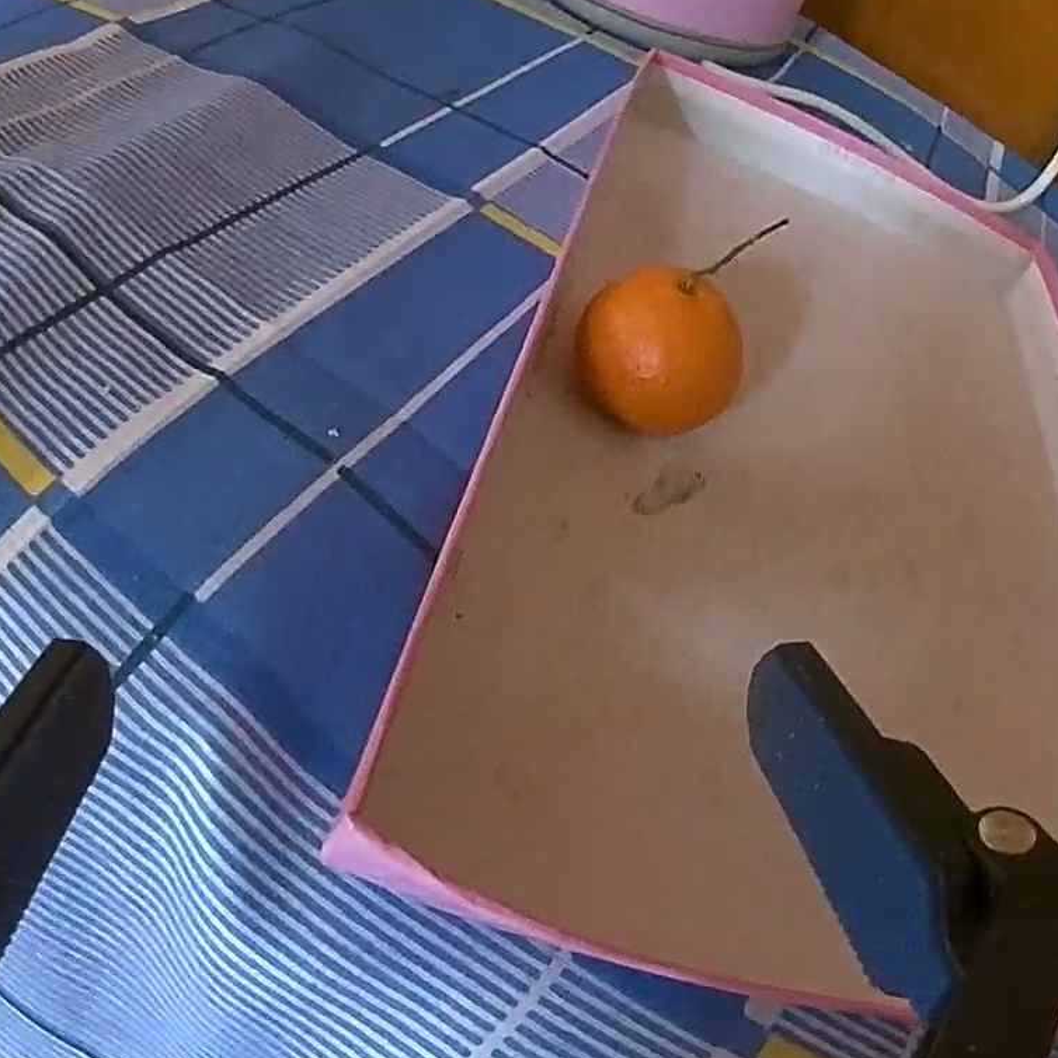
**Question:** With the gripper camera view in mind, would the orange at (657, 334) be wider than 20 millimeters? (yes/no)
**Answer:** yes

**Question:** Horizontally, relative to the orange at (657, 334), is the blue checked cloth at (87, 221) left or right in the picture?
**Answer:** left

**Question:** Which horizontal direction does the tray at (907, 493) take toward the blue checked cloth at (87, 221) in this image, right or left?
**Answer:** left

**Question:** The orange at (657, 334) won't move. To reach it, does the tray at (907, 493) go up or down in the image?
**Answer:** up

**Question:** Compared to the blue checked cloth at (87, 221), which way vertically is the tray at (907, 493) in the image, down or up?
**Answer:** down

